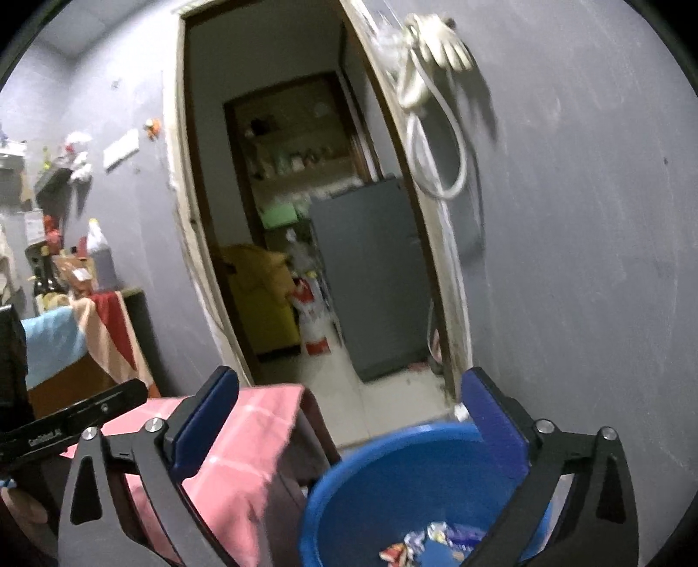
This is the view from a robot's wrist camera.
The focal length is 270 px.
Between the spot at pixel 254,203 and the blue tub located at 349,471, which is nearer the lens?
blue tub located at 349,471
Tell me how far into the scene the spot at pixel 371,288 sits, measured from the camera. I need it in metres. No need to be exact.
1.1
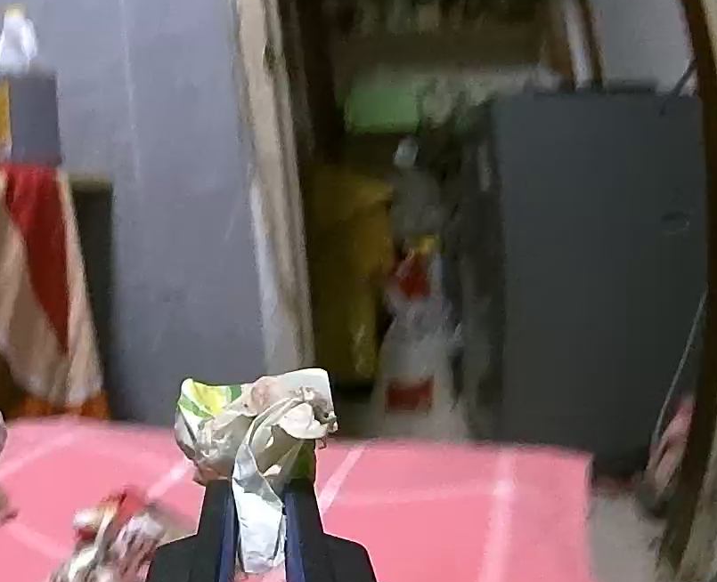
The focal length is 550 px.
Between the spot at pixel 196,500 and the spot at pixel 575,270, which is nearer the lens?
spot at pixel 196,500
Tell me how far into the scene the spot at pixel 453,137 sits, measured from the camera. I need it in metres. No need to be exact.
1.5
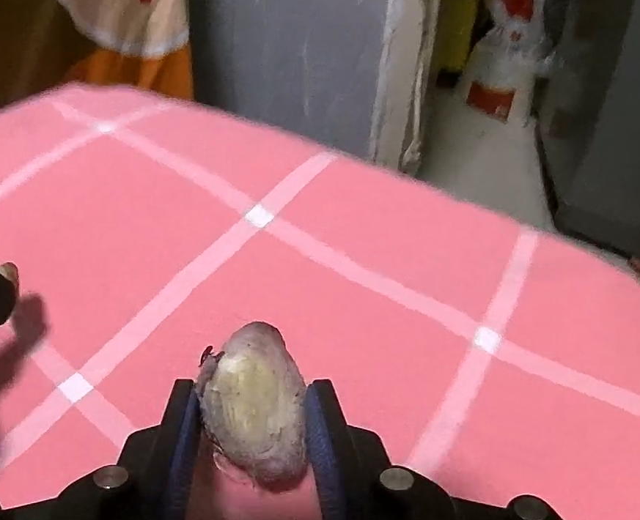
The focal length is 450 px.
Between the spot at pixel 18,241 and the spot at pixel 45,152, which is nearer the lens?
spot at pixel 18,241
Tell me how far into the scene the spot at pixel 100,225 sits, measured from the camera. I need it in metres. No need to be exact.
0.2
